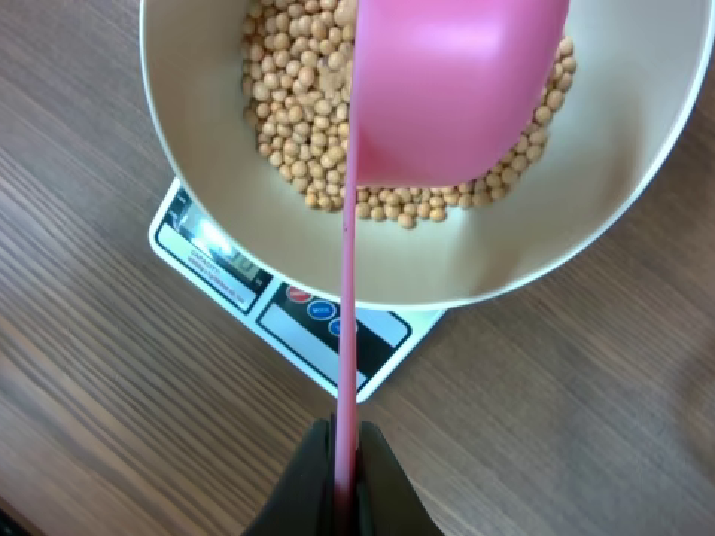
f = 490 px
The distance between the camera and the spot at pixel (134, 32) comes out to ten inches.
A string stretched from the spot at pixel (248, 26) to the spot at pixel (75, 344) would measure nine inches.
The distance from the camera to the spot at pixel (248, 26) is eight inches.
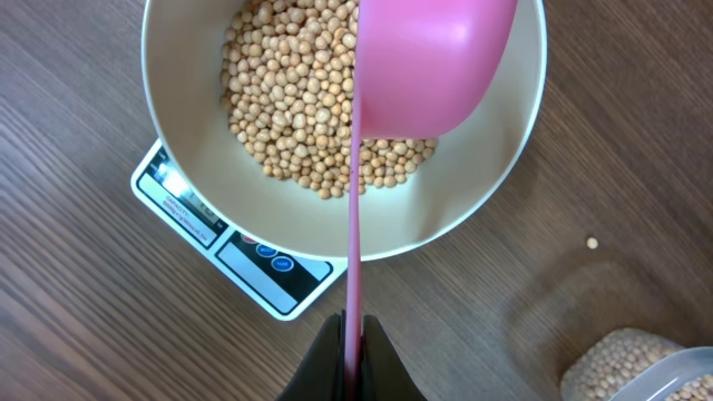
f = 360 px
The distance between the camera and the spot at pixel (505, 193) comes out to ten inches.
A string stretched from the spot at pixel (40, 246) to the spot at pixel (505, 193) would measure fourteen inches.
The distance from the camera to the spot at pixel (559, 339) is eleven inches.
